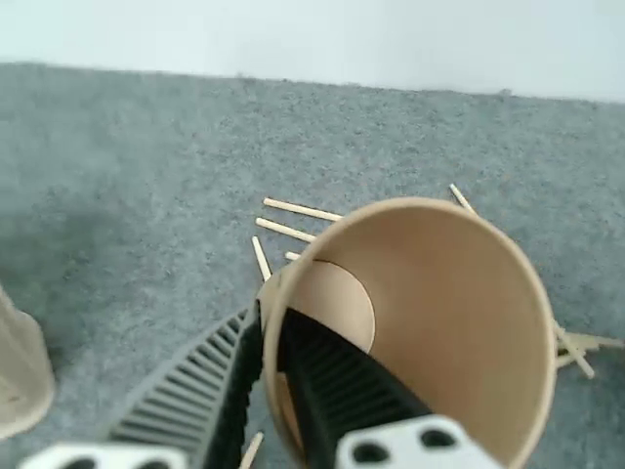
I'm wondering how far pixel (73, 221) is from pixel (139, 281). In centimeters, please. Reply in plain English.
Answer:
Straight-line distance, pixel (139, 281) to pixel (73, 221): 6.6 centimetres.
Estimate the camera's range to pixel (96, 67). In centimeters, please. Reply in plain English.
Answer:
The distance between the lens and pixel (96, 67) is 38.6 centimetres.
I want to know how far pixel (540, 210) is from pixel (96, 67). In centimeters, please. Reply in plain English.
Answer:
From pixel (540, 210) to pixel (96, 67) it is 40.3 centimetres.
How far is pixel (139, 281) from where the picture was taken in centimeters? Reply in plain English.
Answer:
In camera coordinates, pixel (139, 281) has a depth of 28.5 centimetres.
